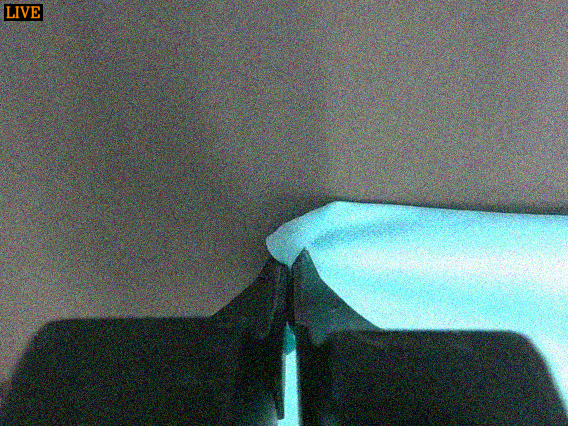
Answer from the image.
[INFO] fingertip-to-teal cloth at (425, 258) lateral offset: Right by 2.3 inches.
